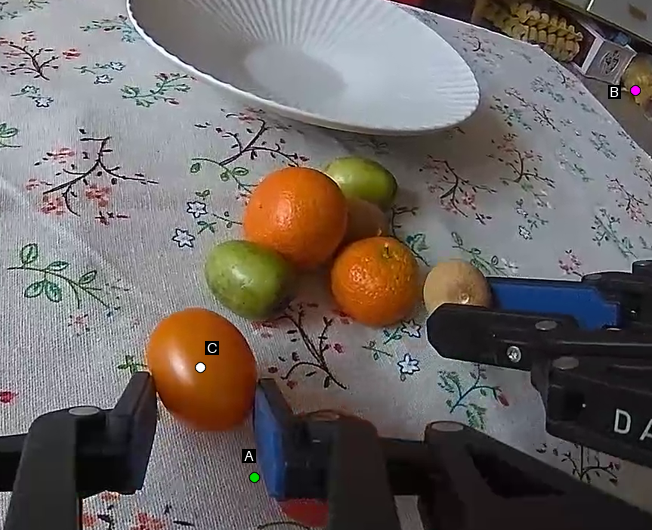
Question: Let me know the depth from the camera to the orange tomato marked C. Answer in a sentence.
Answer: In camera coordinates, the orange tomato marked C has a depth of 140 millimeters.

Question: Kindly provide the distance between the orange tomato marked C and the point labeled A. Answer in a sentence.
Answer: The real-world distance between the orange tomato marked C and the point labeled A is approximately 48 millimeters.

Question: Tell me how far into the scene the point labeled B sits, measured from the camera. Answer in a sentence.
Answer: Along the camera's viewing axis, the point labeled B is 1758 millimeters out.

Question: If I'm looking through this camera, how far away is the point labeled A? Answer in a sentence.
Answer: The distance between the lens and the point labeled A is 166 millimeters.

